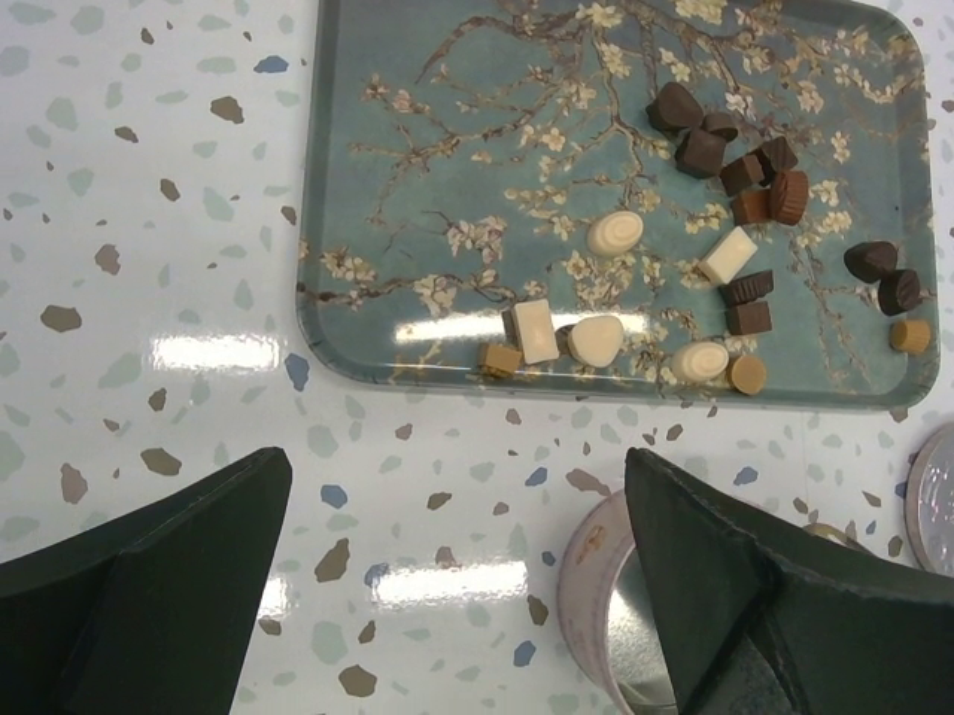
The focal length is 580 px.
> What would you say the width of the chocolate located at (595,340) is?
~1.3 in
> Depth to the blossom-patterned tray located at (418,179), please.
~13.9 in
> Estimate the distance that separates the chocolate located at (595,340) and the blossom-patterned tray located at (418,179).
~5.7 in
